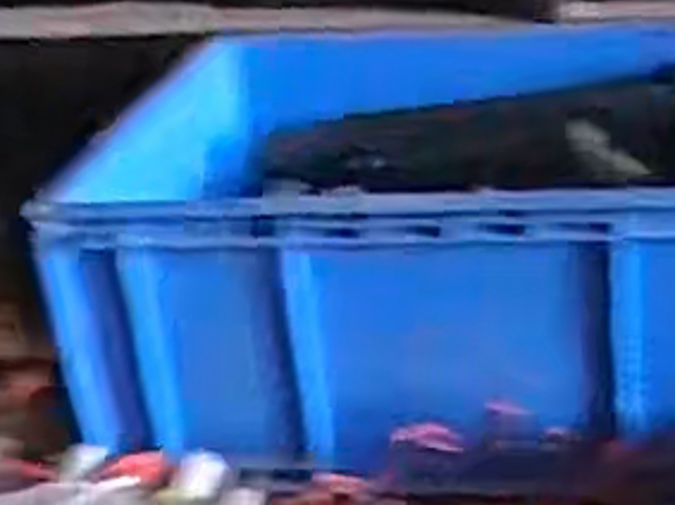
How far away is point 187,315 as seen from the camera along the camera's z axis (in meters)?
0.85

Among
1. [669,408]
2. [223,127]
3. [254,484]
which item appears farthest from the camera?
[223,127]

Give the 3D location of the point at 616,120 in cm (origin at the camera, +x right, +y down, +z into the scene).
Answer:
(17.1, -8.1, 88.5)

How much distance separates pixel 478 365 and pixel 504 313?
0.03 metres

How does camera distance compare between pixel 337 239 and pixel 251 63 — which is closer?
pixel 337 239

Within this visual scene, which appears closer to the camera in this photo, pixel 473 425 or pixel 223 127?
pixel 473 425

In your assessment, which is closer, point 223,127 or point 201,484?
point 201,484

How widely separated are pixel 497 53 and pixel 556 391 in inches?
14.04

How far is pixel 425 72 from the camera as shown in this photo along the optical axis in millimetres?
1077

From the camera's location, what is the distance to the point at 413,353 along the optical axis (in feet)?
2.68

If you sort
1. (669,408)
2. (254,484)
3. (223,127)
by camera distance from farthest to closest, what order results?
1. (223,127)
2. (254,484)
3. (669,408)

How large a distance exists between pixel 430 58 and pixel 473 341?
1.113ft

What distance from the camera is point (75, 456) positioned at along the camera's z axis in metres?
0.88

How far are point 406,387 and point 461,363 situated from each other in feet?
0.12

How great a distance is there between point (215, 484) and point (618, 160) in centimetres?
30.8

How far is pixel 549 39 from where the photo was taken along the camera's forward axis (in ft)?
3.53

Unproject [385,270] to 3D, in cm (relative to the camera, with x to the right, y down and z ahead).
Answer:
(2.6, 1.0, 80.7)

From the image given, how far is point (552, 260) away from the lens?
0.78m

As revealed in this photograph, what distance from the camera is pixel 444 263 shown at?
0.79 metres

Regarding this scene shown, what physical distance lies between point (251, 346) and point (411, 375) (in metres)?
0.10

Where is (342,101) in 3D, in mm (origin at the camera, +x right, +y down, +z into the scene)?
(4, -111, 1082)

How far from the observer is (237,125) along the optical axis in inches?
41.78

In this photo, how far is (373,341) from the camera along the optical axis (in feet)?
2.70
